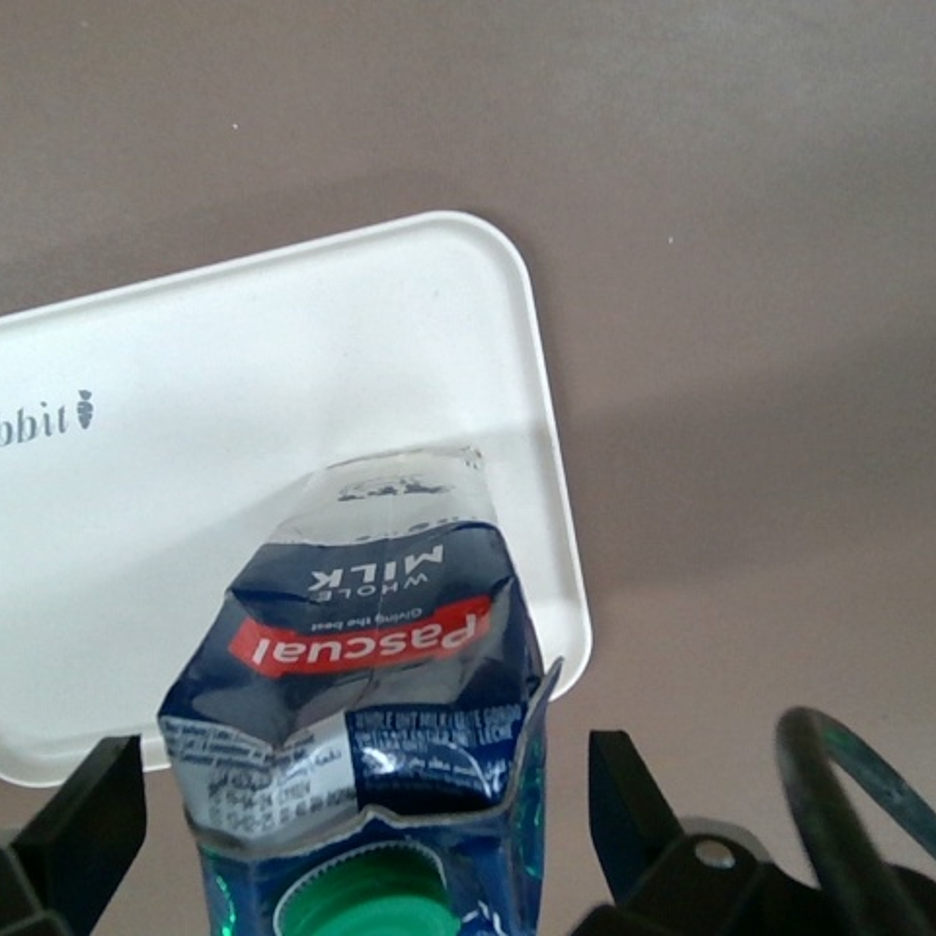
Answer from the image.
Identify whether the end effector should move up or down in the wrist image to point at the milk seen at (361, 720).
a. up b. down
a
